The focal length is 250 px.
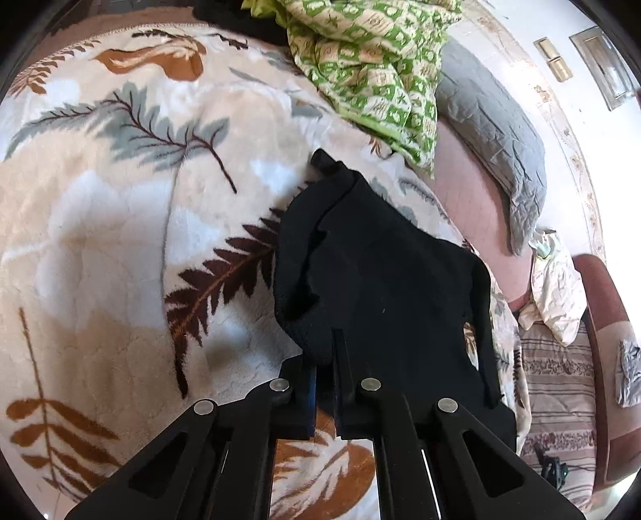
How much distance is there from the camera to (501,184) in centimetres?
44.8

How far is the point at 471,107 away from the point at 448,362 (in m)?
0.491

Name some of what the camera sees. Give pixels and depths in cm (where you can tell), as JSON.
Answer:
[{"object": "grey pillow", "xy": [497, 132]}, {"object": "black pants", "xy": [377, 272], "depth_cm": 19.4}, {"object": "green patterned quilt", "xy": [373, 72], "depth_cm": 27.3}, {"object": "white cloth", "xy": [557, 284]}, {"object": "striped sheet", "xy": [561, 384]}, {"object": "fern-patterned blanket", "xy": [120, 208]}]

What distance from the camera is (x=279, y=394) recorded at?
72mm

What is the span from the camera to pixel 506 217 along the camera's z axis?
484 mm

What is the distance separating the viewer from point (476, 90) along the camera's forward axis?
1.067 ft

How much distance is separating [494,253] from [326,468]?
2.128 ft

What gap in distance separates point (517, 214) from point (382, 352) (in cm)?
56.3

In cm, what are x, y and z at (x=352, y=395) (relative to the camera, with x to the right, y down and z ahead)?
(1.1, 3.9, 7.4)

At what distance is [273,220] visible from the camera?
0.150 meters

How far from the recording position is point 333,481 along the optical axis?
0.103 meters

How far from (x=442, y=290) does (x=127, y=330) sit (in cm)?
26.2

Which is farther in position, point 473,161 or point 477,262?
point 473,161

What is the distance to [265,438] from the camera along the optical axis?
0.177ft

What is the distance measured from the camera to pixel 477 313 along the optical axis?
283 millimetres

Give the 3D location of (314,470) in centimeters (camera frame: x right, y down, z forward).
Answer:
(-0.3, 10.2, 10.0)

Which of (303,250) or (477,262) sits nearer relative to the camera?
(303,250)

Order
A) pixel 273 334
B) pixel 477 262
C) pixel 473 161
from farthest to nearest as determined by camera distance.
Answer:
pixel 473 161 → pixel 477 262 → pixel 273 334
